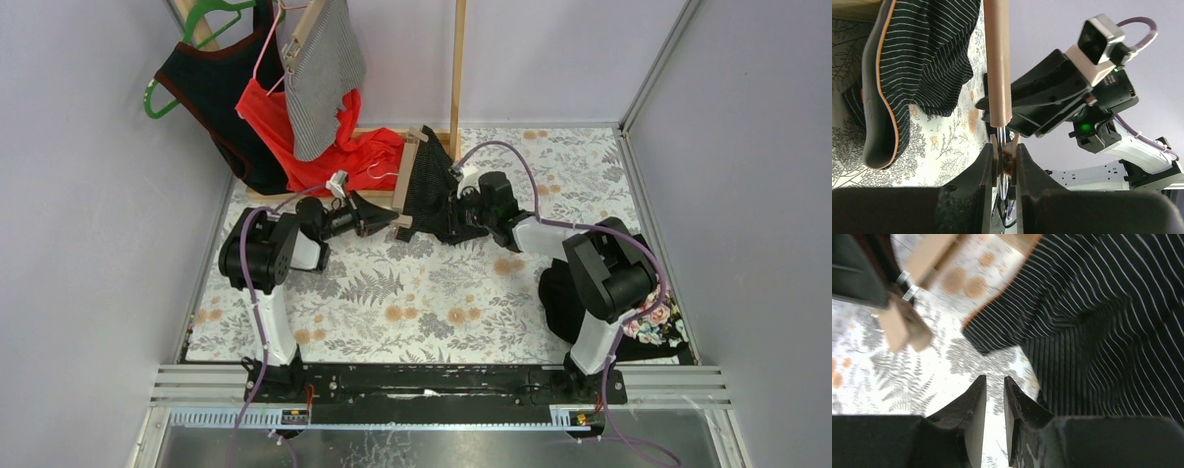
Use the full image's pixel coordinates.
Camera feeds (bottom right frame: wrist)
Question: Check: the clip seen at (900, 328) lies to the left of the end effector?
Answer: Yes.

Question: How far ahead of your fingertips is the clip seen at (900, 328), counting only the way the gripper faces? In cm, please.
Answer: The clip seen at (900, 328): 2.0 centimeters.

